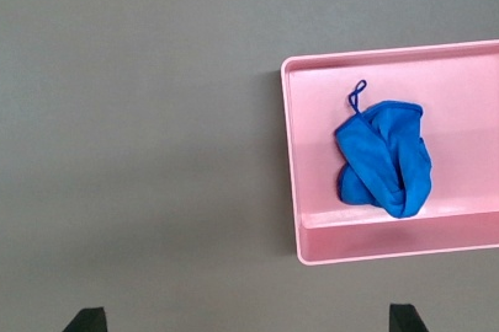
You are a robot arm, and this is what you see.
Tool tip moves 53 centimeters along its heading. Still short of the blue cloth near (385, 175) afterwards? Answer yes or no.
No.

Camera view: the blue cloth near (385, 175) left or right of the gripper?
Right.

